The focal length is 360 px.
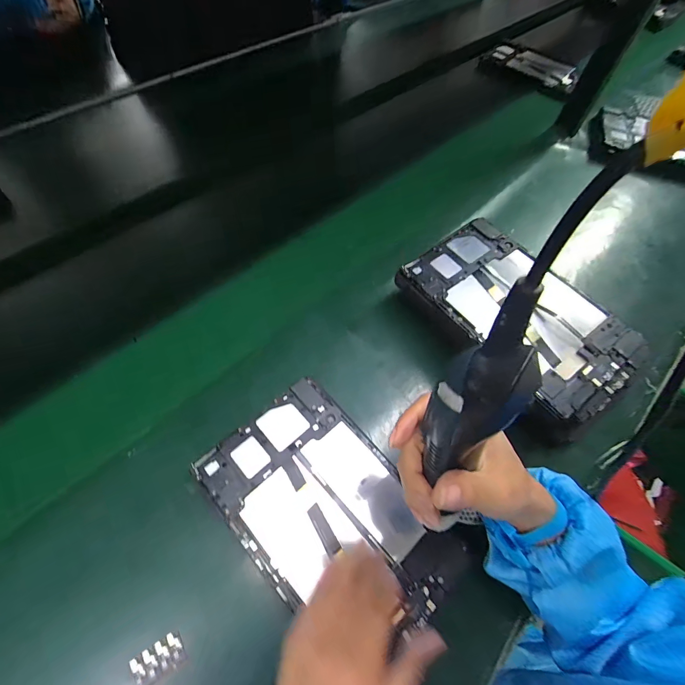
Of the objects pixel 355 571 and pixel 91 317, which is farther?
pixel 91 317

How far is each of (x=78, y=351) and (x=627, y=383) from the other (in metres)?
0.73

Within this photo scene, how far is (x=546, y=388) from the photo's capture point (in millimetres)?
366

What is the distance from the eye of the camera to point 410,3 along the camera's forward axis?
105.7 centimetres

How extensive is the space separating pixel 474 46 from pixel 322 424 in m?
0.98

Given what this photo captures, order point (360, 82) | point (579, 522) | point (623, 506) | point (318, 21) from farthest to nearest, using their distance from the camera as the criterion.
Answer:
point (360, 82)
point (318, 21)
point (623, 506)
point (579, 522)

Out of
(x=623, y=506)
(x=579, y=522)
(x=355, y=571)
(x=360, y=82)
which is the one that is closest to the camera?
(x=579, y=522)

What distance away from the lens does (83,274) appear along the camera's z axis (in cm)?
54.1

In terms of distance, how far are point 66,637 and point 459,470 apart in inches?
14.39

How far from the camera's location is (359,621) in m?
0.25

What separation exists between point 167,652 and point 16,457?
238mm

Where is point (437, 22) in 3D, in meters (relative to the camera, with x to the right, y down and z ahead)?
(0.283, -0.954, 1.068)

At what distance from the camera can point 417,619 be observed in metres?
0.31

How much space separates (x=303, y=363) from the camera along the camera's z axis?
43.9cm

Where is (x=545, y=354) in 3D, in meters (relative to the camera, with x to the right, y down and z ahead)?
(0.219, 0.013, 0.385)

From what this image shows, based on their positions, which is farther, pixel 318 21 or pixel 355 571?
pixel 318 21

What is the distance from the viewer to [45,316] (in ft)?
1.66

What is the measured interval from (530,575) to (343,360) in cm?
27.3

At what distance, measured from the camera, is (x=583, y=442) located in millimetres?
409

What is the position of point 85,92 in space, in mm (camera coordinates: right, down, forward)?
(-616, -600, 857)

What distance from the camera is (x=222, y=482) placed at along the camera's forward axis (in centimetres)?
34.5

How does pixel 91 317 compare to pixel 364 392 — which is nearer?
pixel 364 392

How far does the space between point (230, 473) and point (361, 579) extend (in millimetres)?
152
